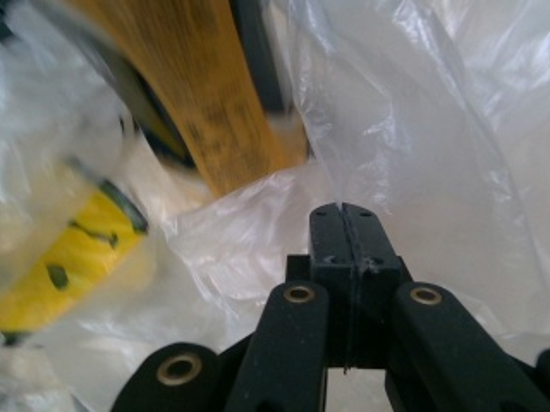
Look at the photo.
[request] How far do you reckon the point at [73, 376] is from the yellow packet near [67, 258] in m? No need to be exact. Format: JSON
[reply] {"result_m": 0.05}
[request] In this picture, how far from the camera is the bottle near [203, 95] in m? No need to be exact. Format: JSON
[reply] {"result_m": 0.10}
[request] What's the depth to the yellow packet near [67, 258] in m? No need to be exact. Format: JSON
[reply] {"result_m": 0.16}
[request] Along the viewing direction, how far away is the point at [346, 285] in m? No need to be exact. Format: JSON
[reply] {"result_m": 0.08}
[request] Measure the straight-line distance from the bottle near [203, 95] to the point at [384, 249]. Give it in m. No need to be exact. Format: JSON
[reply] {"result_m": 0.06}
[request] Say the depth of the point at [368, 222]. Give it in m. No need to be exact. Format: JSON
[reply] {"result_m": 0.09}
